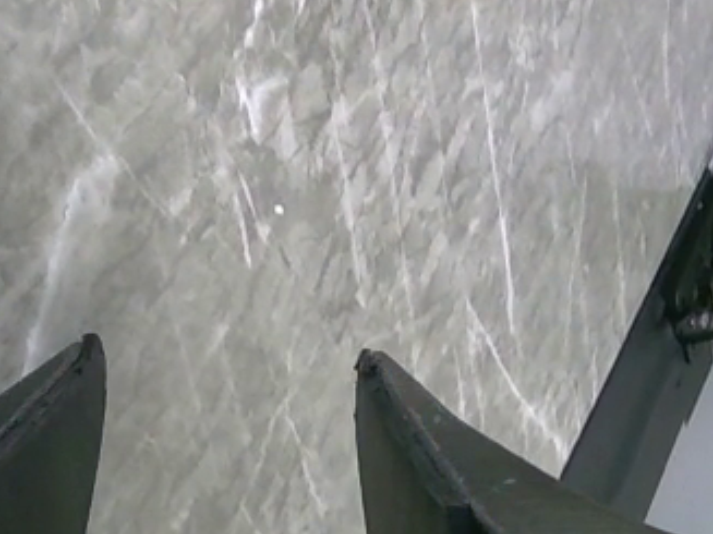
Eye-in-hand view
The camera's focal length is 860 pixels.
depth of the spot at pixel (199, 519) relative to the spot at pixel (500, 467), how much more
Answer: 6.8 inches
In terms of distance to the camera, which is greater: the spot at pixel (22, 360) or the spot at pixel (552, 129)?
Answer: the spot at pixel (552, 129)
I want the depth gap: how far behind the spot at pixel (160, 125) is the spot at pixel (310, 199)?
Answer: 2.1 inches
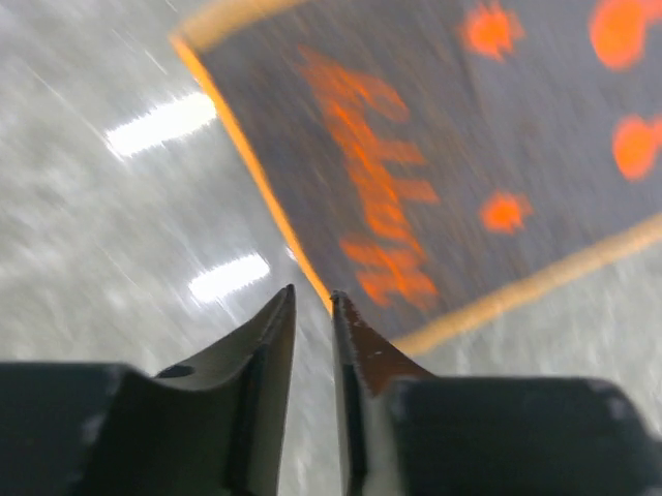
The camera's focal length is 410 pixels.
In terms of distance to the camera, which is greater: the spot at pixel (67, 131) or the spot at pixel (598, 166)?
Answer: the spot at pixel (598, 166)
I want the depth gap: how far behind the spot at pixel (269, 310) is the spot at pixel (427, 43)?
Answer: 4.6 inches
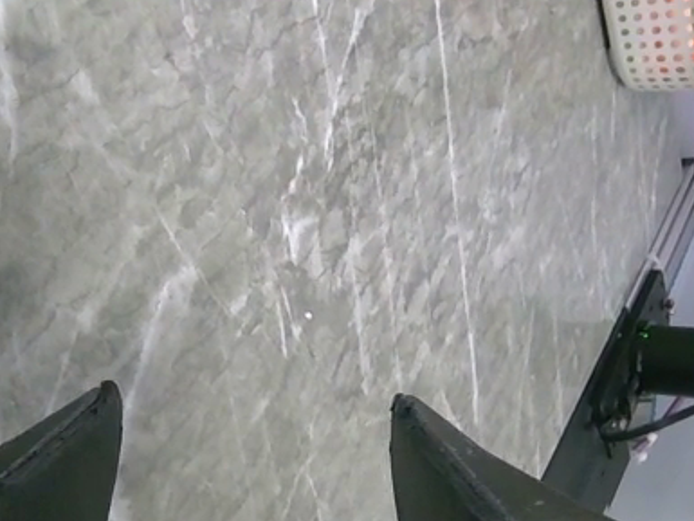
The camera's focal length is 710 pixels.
In terms of distance to the camera, which is greater: the spot at pixel (384, 213) or the spot at pixel (67, 215)?
Answer: the spot at pixel (384, 213)
I want the depth gap: how far behind the spot at pixel (121, 191) is the spot at pixel (455, 386)?
Answer: 7.0 inches
